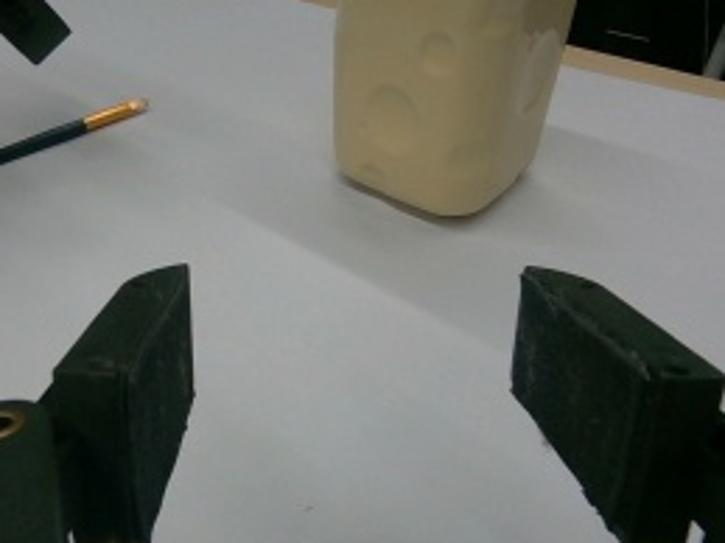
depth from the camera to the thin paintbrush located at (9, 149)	0.31 metres
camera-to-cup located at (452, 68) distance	0.23 metres
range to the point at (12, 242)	0.26 metres
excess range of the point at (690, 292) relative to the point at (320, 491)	0.08 metres
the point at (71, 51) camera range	0.44 metres
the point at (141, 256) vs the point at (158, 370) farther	The point at (141, 256)
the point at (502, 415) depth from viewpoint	0.20 metres
